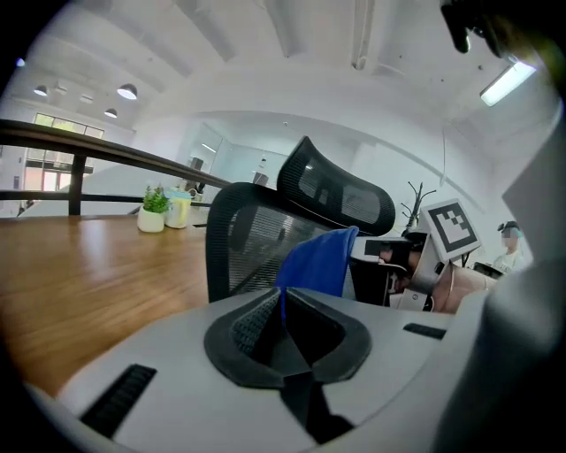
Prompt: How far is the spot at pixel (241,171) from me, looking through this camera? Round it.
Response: About 154 inches.

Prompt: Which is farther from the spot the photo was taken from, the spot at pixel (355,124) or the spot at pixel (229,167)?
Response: The spot at pixel (229,167) is farther.

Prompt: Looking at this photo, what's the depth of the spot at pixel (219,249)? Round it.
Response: Estimated at 8 inches.

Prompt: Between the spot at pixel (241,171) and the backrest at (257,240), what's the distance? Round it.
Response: 166 inches or so.

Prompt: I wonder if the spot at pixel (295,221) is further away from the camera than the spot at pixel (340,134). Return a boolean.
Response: False

